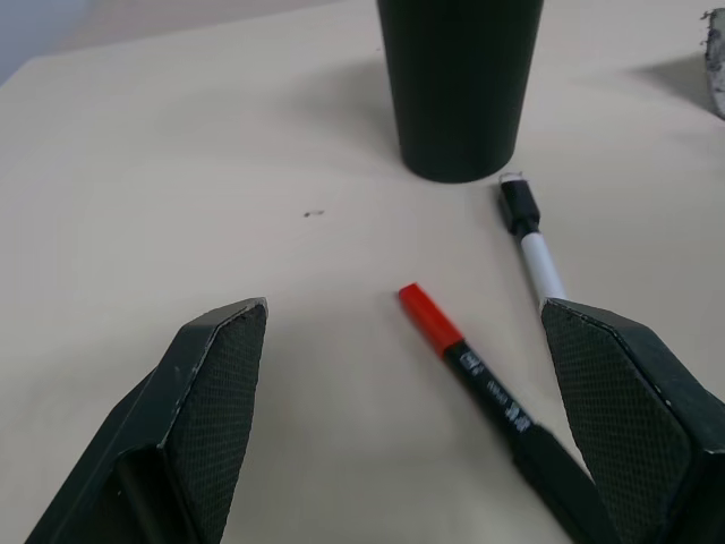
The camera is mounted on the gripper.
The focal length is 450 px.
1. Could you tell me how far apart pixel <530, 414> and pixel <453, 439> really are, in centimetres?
Just about 2.6 cm.
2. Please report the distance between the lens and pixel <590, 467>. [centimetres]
It's about 8.0 cm away.
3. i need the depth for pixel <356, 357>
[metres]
Pixel <356, 357> sits about 0.161 m away.
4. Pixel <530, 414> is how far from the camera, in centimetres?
Around 14.1 cm.
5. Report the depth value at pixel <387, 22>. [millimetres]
Somewhere near 185 mm.
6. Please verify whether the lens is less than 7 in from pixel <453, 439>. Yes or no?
Yes
